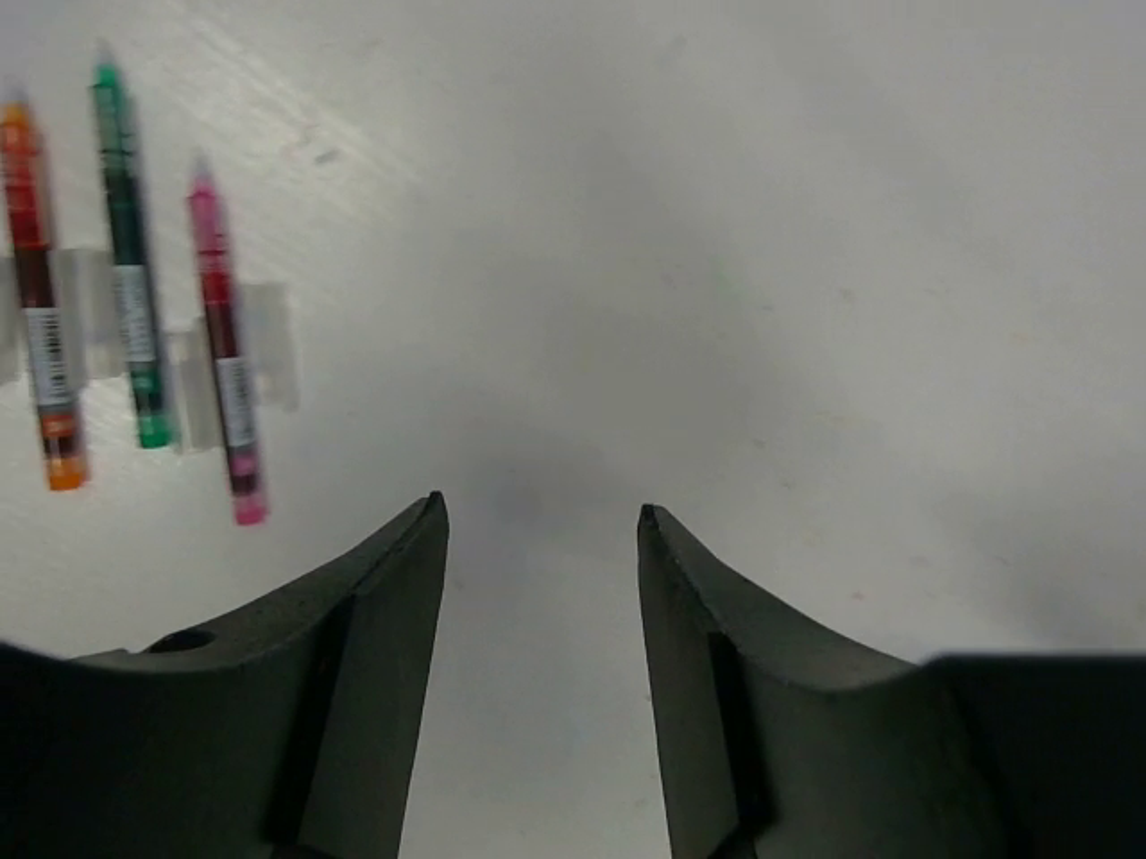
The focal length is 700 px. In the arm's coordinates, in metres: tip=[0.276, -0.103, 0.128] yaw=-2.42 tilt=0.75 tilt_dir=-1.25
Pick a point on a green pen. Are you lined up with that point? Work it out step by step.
Green pen: at (110, 93)
Spot straight below the gripper: (443, 416)
Error right in the image ≈ -0.098 m
Error up in the image ≈ 0.104 m
Image right, in the arm's axes = (cos(yaw), sin(yaw)) = (cos(-2.42), sin(-2.42)) = (-0.751, -0.661)
Image up, in the arm's axes = (-sin(yaw), cos(yaw)) = (0.661, -0.751)
Move = error right × image right + error up × image up = -0.098 × (-0.751, -0.661) + 0.104 × (0.661, -0.751) = (0.142, -0.013) m
New position = tip + move = (0.276, -0.103) + (0.142, -0.013) = (0.418, -0.116) m
Distance to move = √(0.142² + (-0.013)²) = 0.143 m
Lined up (within 0.02 m)? 0.143 ≥ 0.02, so no
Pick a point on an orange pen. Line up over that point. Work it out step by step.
Orange pen: at (58, 410)
Spot straight below the gripper: (443, 416)
Error right in the image ≈ -0.122 m
Error up in the image ≈ 0.009 m
Image right, in the arm's axes = (cos(yaw), sin(yaw)) = (cos(-2.42), sin(-2.42)) = (-0.751, -0.661)
Image up, in the arm's axes = (-sin(yaw), cos(yaw)) = (0.661, -0.751)
Move = error right × image right + error up × image up = -0.122 × (-0.751, -0.661) + 0.009 × (0.661, -0.751) = (0.098, 0.074) m
New position = tip + move = (0.276, -0.103) + (0.098, 0.074) = (0.374, -0.029) m
Distance to move = √(0.098² + 0.074²) = 0.123 m
Already lined up (within 0.02 m)? 0.123 ≥ 0.02, so no
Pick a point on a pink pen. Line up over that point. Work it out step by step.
Pink pen: at (208, 224)
Spot straight below the gripper: (443, 416)
Error right in the image ≈ -0.074 m
Error up in the image ≈ 0.067 m
Image right, in the arm's axes = (cos(yaw), sin(yaw)) = (cos(-2.42), sin(-2.42)) = (-0.751, -0.661)
Image up, in the arm's axes = (-sin(yaw), cos(yaw)) = (0.661, -0.751)
Move = error right × image right + error up × image up = -0.074 × (-0.751, -0.661) + 0.067 × (0.661, -0.751) = (0.100, -0.001) m
New position = tip + move = (0.276, -0.103) + (0.100, -0.001) = (0.376, -0.104) m
Distance to move = √(0.100² + (-0.001)²) = 0.100 m
Already lined up (within 0.02 m)? 0.100 ≥ 0.02, so no
